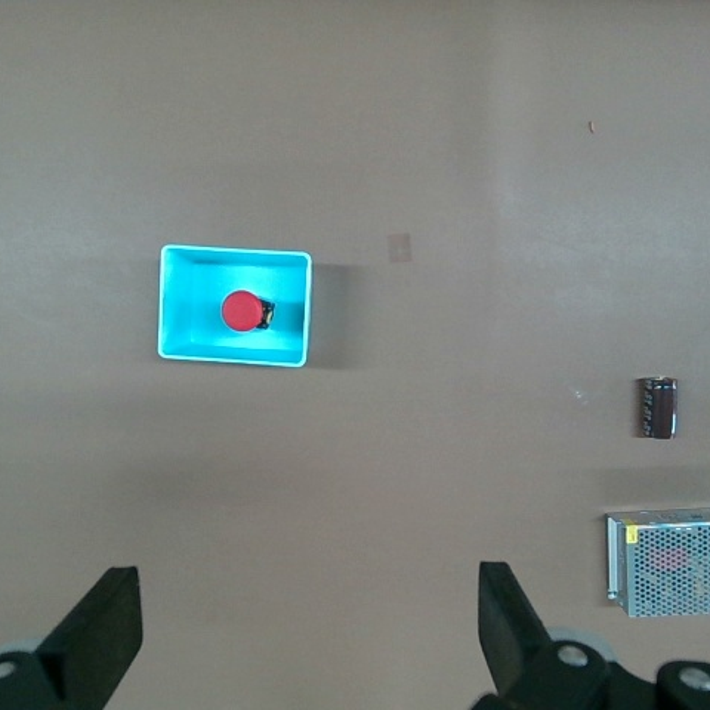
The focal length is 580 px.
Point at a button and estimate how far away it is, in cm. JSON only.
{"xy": [243, 311], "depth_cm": 53.5}
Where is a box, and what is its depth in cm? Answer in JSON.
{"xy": [182, 314], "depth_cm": 58.9}
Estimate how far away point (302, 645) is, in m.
0.643
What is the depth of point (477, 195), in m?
0.590
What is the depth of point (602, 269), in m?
0.591
